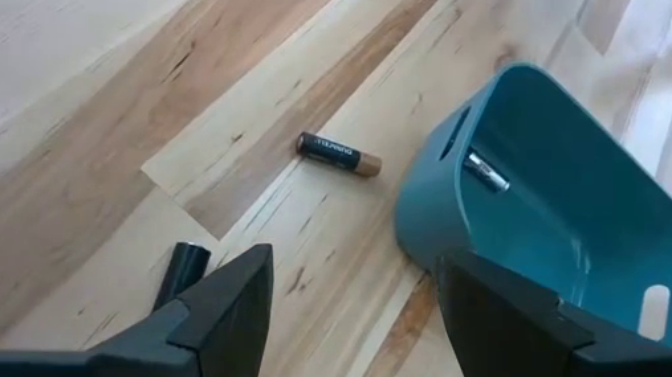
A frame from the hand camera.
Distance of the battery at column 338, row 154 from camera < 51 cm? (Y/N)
Y.
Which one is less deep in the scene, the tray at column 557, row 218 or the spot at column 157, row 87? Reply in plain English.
Should be the spot at column 157, row 87.
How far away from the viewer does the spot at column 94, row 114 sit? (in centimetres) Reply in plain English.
It's 17.0 cm away.
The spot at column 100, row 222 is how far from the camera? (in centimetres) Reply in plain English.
About 16.1 cm.
